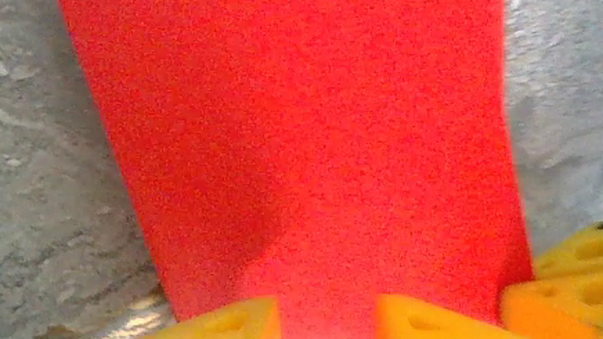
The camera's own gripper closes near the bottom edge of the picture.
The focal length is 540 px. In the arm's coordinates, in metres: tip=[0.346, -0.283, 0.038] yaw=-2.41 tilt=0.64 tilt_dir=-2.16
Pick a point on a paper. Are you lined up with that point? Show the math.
Paper: at (310, 94)
Where the gripper would land if lowered vertically: (265, 272)
Error right in the image ≈ 0.010 m
Error up in the image ≈ 0.035 m
Image right, in the arm's axes = (cos(yaw), sin(yaw)) = (cos(-2.41), sin(-2.41)) = (-0.744, -0.668)
Image up, in the arm's axes = (-sin(yaw), cos(yaw)) = (0.668, -0.744)
Move = error right · image right + error up · image up = 0.010 · (-0.744, -0.668) + 0.035 · (0.668, -0.744) = (0.016, -0.033) m
Target = tip + move = (0.346, -0.283) + (0.016, -0.033) = (0.362, -0.316) m
Length of the move = √(0.016² + (-0.033)²) = 0.037 m
Lined up (within 0.02 m)? 0.037 ≥ 0.02, so no
